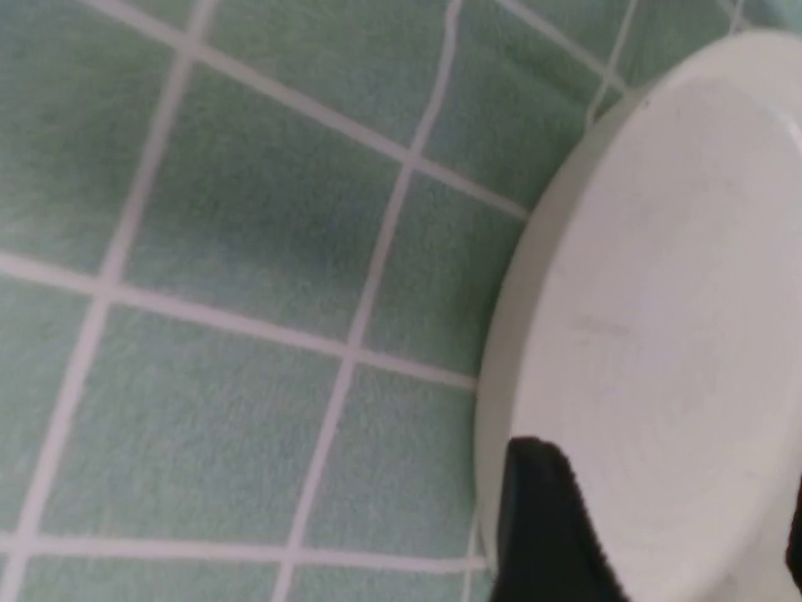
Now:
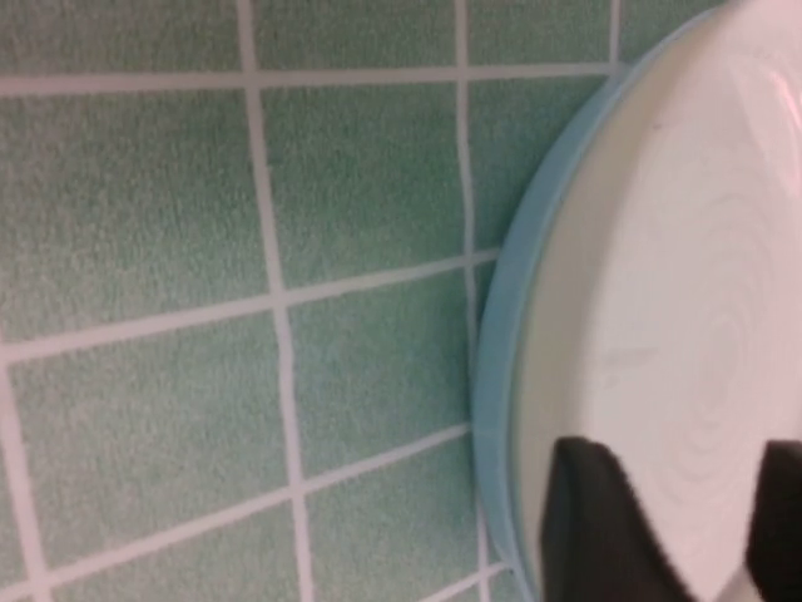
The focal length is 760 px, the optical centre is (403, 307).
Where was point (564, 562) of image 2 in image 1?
on the gripper
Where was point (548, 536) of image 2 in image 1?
on the gripper
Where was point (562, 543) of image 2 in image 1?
on the gripper
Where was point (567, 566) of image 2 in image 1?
on the gripper
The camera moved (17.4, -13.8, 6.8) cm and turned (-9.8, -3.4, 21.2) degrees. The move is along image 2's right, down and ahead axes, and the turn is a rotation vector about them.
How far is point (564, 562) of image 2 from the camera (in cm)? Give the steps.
In image 1: it moves with the camera, so can't triangulate
Depth by eye ≈ 8.0 cm
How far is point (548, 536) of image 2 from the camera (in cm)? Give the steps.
In image 1: it moves with the camera, so can't triangulate
Depth by eye ≈ 8.3 cm
